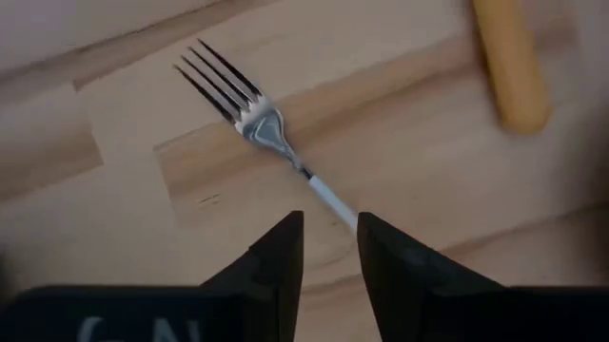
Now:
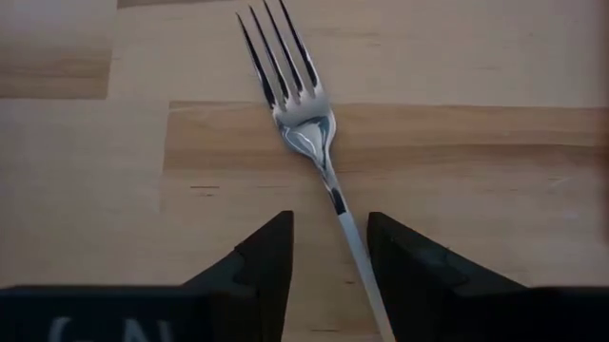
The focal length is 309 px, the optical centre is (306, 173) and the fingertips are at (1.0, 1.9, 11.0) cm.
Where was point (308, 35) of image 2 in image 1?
[233, 57]
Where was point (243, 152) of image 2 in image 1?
[224, 162]
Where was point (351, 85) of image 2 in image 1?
[280, 82]
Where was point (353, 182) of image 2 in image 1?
[311, 152]
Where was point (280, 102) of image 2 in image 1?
[236, 116]
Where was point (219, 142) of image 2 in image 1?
[204, 162]
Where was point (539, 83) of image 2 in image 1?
[413, 29]
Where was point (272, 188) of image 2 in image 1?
[256, 180]
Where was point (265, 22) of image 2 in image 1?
[201, 65]
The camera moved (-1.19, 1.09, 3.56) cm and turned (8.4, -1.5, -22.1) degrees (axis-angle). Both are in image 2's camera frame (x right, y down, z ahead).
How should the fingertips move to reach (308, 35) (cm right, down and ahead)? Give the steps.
Same point in image 1: (233, 57)
Lens distortion: small
Without the rotation = (233, 57) rotated by (-8.4, 1.5, 22.1) degrees = (283, 90)
Shift in y = 90 - 35 = 55 px
Pixels from centre = 90 - 173 = -83 px
Depth = (focal length × move down - pixels from centre × move ahead) / shift = (309 × 1.09 - (-83) × 3.56) / 55 = (336.81 - (-295.48)) / 55 = 632.29 / 55 = 11.5 cm
Right of the camera = (x - centre x) × depth / focal length = (308 - 306) × 11.5 / 309 = 0.1 cm
Down from the camera = (y - centre y) × depth / focal length = (35 - 173) × 11.5 / 309 = -5.1 cm
From the fingertips = (right, down, depth) - fingertips = (0.1, -5.1, 11.5) - (1.0, 1.9, 11.0) = (-0.9, -7.0, 0.5) cm
Would closing now pinch that exact spot? no
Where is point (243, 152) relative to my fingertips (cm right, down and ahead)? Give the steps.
Same point in image 1: (224, 162)
Lens distortion: small
Without the rotation = (224, 162) rotated by (-8.4, 1.5, 22.1) degrees = (234, 178)
Shift in y = 178 - 152 = 26 px
Pixels from centre = 178 - 173 = 5 px
Depth = (focal length × move down - pixels from centre × move ahead) / shift = (309 × 1.09 - 5 × 3.56) / 26 = (336.81 - 17.8) / 26 = 319.01 / 26 = 12.3 cm
Right of the camera = (x - centre x) × depth / focal length = (243 - 306) × 12.3 / 309 = -2.5 cm
Down from the camera = (y - centre y) × depth / focal length = (152 - 173) × 12.3 / 309 = -0.8 cm
From the fingertips = (right, down, depth) - fingertips = (-2.5, -0.8, 12.3) - (1.0, 1.9, 11.0) = (-3.5, -2.7, 1.3) cm
Would closing now pinch that exact spot? no
